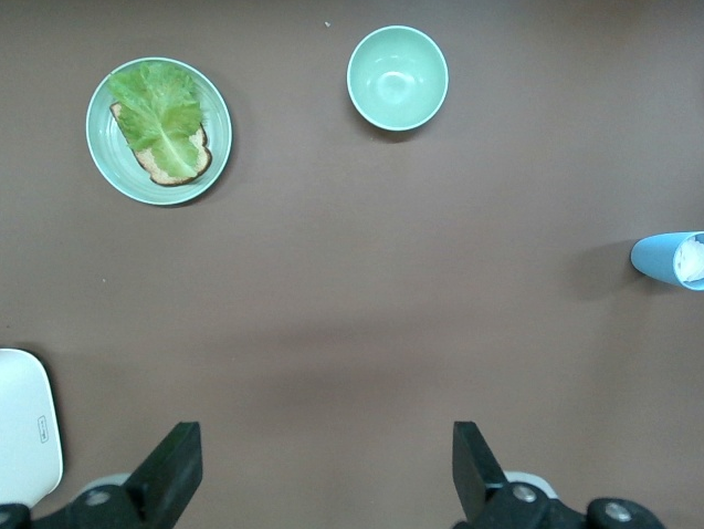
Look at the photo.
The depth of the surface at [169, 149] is 0.582 m.
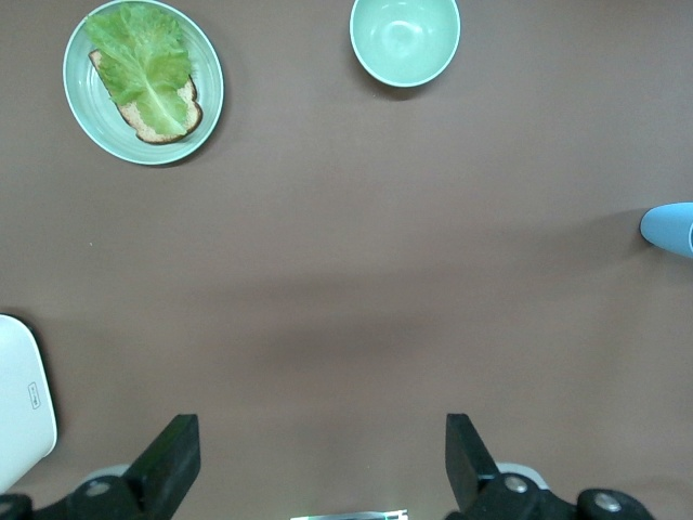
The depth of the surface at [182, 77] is 0.536 m.
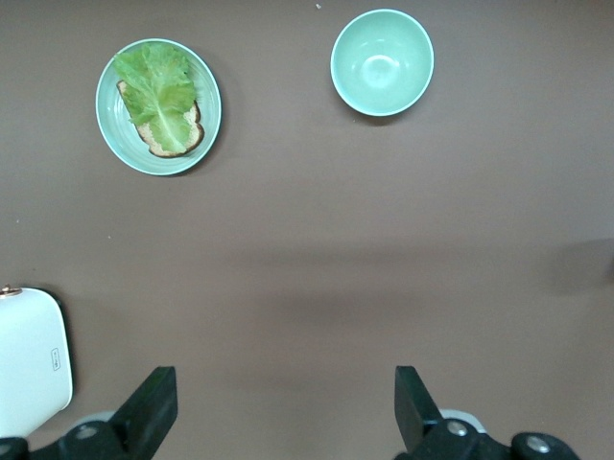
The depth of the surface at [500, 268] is 0.566 m.
